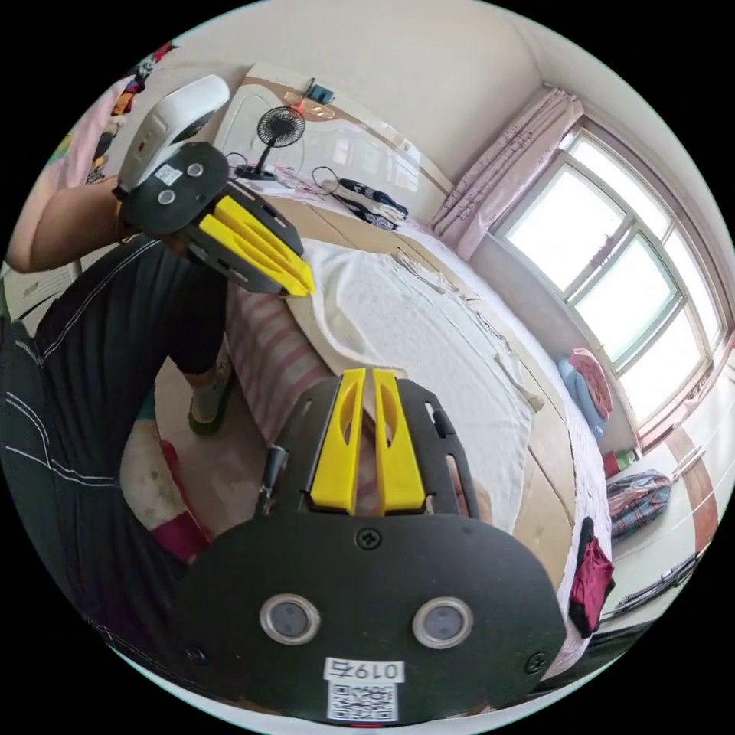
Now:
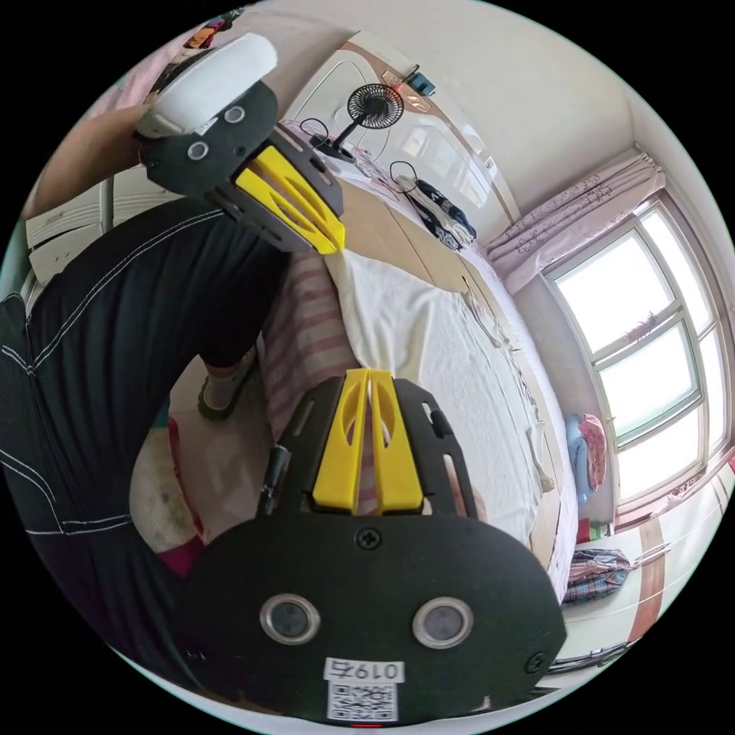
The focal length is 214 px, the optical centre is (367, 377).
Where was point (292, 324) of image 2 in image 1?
[237, 302]
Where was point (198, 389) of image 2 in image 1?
[187, 409]
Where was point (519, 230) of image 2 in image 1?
[456, 199]
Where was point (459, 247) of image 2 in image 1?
[395, 226]
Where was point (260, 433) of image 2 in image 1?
[251, 438]
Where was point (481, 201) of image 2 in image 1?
[415, 185]
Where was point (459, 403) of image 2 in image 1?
[391, 324]
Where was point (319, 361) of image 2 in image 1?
[257, 316]
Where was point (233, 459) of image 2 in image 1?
[230, 468]
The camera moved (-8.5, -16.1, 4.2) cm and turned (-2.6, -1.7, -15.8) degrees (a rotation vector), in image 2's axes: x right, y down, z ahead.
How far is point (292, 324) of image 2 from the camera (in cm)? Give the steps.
Match in image 1: (237, 302)
Lens distortion: too large to triangulate
Depth ≈ 36.8 cm
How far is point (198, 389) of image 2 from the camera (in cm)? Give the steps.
Match in image 1: (187, 409)
Lens distortion: too large to triangulate
Depth ≈ 76.0 cm
